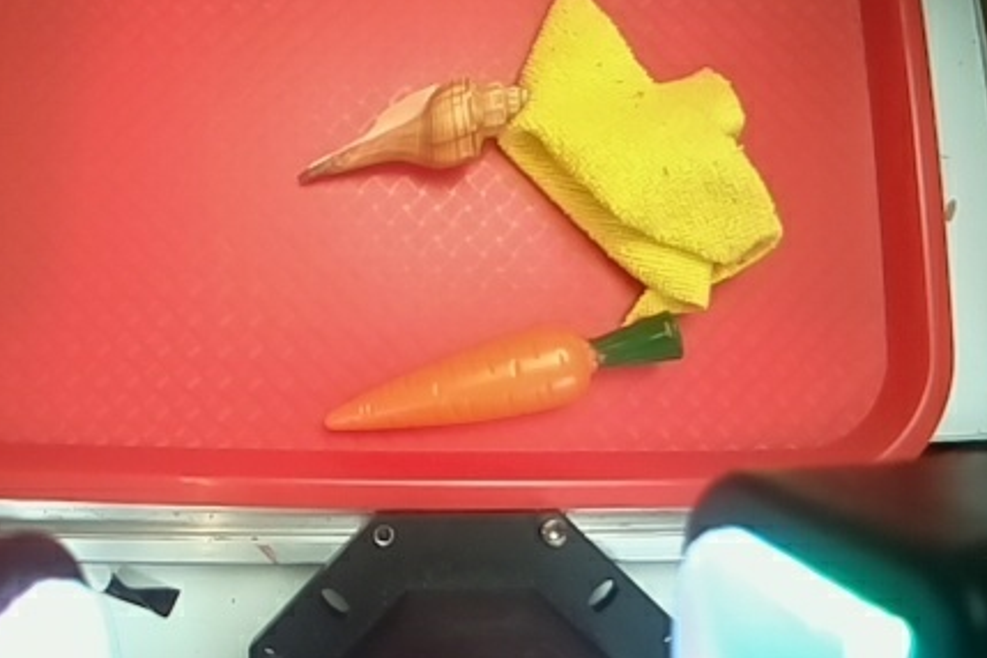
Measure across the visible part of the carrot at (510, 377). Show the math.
Physical span ≈ 12.6 cm
Edge pixels: (330, 412), (682, 345)
Apparent span = √((682 − 330)² + (412 − 345)²) = 358 px
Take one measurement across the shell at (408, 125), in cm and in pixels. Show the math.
Physical span ≈ 2.6 cm
Edge pixels: (404, 96), (414, 167)
Apparent span = √((414 − 404)² + (167 − 96)²) = 72 px
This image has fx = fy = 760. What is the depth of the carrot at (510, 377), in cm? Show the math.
Distance = focal length × physical span ÷ apparent span = 760 × 12.6 ÷ 358 = 26.7 cm
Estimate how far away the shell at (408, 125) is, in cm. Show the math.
Distance = focal length × physical span ÷ apparent span = 760 × 2.6 ÷ 72 = 27.4 cm
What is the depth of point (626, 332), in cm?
26.7
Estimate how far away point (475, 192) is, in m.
0.291
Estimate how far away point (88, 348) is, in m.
0.284
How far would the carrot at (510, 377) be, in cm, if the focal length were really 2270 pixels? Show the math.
Distance = focal length × physical span ÷ apparent span = 2270 × 12.6 ÷ 358 = 79.9 cm
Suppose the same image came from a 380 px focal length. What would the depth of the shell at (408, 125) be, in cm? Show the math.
Distance = focal length × physical span ÷ apparent span = 380 × 2.6 ÷ 72 = 13.7 cm
